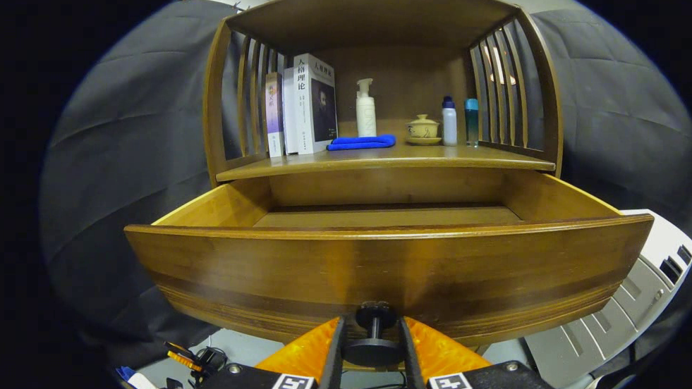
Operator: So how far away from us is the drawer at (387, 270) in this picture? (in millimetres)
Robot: 111 millimetres
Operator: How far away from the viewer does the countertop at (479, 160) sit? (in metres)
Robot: 0.268 metres
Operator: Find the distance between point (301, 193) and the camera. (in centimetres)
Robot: 47.4 centimetres
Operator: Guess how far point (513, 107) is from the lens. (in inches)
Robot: 13.5 inches
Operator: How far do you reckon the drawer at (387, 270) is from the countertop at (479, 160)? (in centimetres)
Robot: 24.1 centimetres
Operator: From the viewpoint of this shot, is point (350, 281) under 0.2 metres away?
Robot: yes
